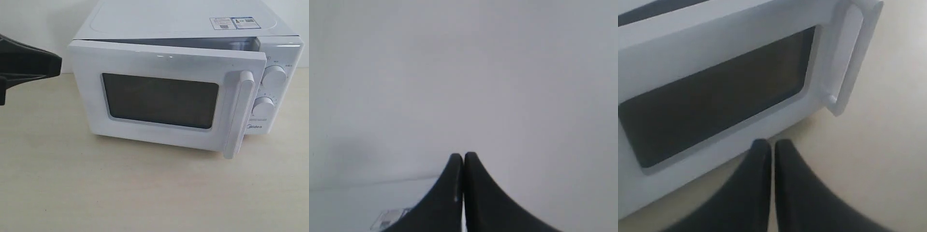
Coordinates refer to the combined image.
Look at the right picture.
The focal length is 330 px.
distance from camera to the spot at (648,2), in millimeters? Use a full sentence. The spot at (648,2) appears at a camera distance of 283 mm.
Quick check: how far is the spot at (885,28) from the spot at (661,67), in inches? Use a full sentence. In the real scene, the spot at (885,28) and the spot at (661,67) are separated by 22.5 in, point to point.
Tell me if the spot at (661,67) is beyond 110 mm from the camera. yes
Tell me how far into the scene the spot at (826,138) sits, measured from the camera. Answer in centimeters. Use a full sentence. Measured from the camera, the spot at (826,138) is 52.4 cm away.
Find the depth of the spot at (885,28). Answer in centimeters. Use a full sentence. The camera is separated from the spot at (885,28) by 71.1 cm.
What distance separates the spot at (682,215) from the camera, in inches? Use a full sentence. Measured from the camera, the spot at (682,215) is 17.2 in away.
